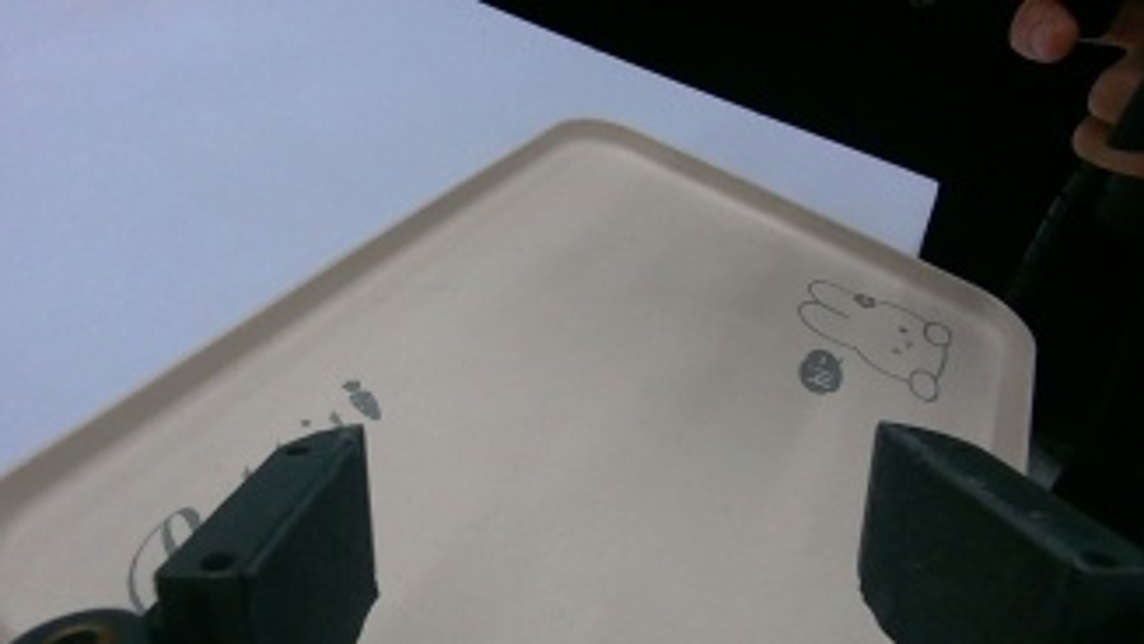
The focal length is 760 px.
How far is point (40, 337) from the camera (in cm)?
25.7
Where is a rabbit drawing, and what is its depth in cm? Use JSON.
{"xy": [872, 337], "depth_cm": 35.7}
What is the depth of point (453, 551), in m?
0.230
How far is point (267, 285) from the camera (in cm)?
29.9
